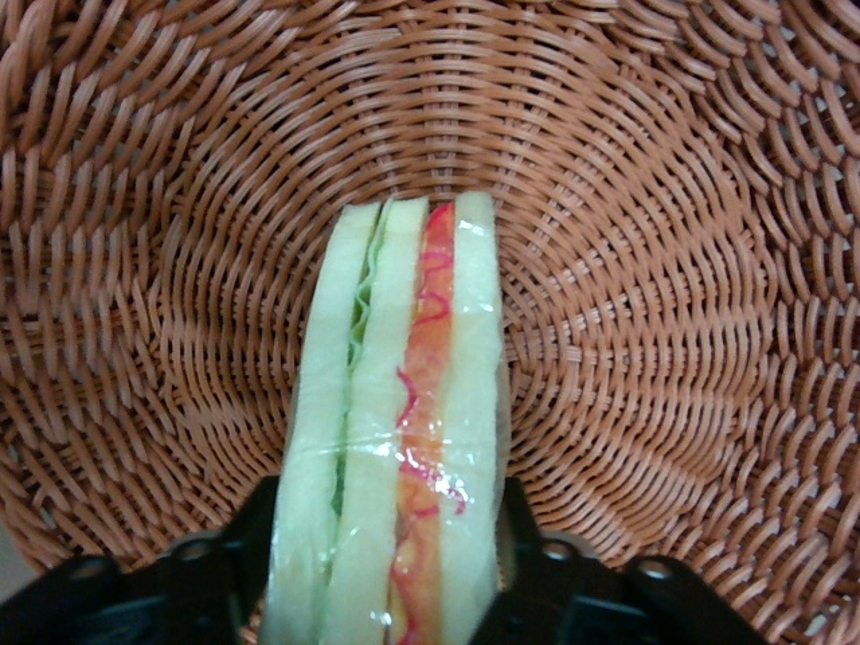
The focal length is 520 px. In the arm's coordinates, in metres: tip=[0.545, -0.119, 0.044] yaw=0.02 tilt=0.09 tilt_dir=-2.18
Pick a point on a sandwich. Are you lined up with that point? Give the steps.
Sandwich: at (405, 405)
Going straight down, the gripper lands at: (404, 451)
Offset right in the picture ≈ 0.008 m
Offset up in the picture ≈ 0.045 m
Picture right, in the arm's axes = (cos(yaw), sin(yaw)) = (cos(0.02), sin(0.02)) = (1.000, 0.020)
Picture up, in the arm's axes = (-sin(yaw), cos(yaw)) = (-0.020, 1.000)
Move = offset right * picture right + offset up * picture up = 0.008 * (1.000, 0.020) + 0.045 * (-0.020, 1.000) = (0.007, 0.045) m
New position = tip + move = (0.545, -0.119) + (0.007, 0.045) = (0.552, -0.074) m
Length of the move = sqrt(0.007^2 + 0.045^2) = 0.046 m
Lined up (within 0.02 m)? 0.046 >= 0.02, so no
